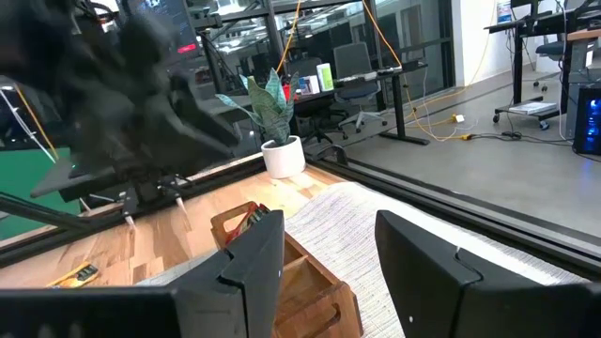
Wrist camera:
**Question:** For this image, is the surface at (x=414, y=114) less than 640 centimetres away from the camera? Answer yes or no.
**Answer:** yes

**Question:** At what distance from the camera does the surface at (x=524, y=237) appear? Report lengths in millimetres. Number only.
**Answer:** 337

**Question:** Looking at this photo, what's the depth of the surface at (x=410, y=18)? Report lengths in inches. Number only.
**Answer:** 162.9

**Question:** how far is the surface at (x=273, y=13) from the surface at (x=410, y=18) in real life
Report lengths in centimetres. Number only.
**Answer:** 192.0

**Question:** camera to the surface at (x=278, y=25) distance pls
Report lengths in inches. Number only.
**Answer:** 141.5

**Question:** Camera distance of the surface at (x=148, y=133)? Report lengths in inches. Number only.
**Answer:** 9.7

